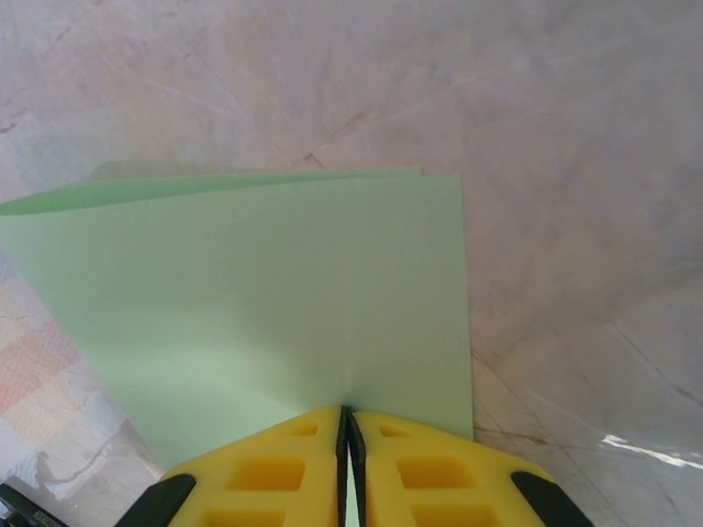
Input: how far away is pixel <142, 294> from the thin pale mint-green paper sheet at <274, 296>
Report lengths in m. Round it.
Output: 0.04 meters
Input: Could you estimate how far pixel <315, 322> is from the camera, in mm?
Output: 78 millimeters
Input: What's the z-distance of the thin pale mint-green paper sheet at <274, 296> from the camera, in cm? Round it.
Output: 8 centimeters
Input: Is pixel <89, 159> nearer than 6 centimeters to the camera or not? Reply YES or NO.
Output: NO
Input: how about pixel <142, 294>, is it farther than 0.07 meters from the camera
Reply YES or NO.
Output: YES
